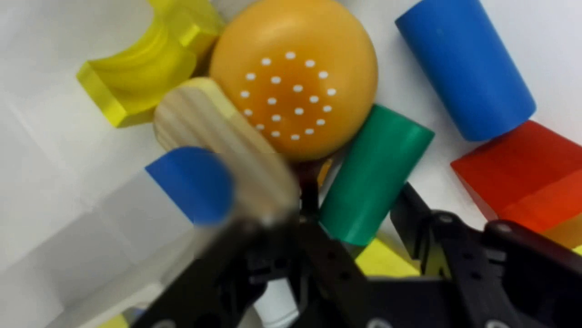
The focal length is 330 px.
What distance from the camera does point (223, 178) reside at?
0.137 metres

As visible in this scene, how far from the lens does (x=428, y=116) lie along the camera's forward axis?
0.538ft

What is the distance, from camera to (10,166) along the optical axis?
0.203m

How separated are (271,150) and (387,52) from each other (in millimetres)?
75

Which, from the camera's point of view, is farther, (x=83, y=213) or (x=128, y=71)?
(x=83, y=213)

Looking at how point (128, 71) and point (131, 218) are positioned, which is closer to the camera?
point (128, 71)

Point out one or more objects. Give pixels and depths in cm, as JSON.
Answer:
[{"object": "blue cylinder", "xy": [468, 69], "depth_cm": 12.7}, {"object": "orange bun", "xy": [296, 82], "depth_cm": 12.6}, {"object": "green block", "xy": [377, 173], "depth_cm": 14.6}, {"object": "red block", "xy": [523, 173], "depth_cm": 13.4}]

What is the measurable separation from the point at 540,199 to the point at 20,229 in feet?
0.932

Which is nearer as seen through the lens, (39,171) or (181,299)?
(181,299)

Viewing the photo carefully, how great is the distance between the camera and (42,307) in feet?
0.755

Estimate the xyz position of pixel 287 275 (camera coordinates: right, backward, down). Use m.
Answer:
(-0.002, -0.123, 0.040)

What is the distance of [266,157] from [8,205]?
18.8 cm

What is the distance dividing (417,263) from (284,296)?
7.4 cm

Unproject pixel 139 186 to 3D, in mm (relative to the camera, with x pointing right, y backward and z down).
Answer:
(-90, -195, 12)

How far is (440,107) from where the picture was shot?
162 millimetres

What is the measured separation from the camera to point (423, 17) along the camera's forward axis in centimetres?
12.6

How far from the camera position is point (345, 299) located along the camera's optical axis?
77 mm

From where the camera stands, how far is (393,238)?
0.599 feet
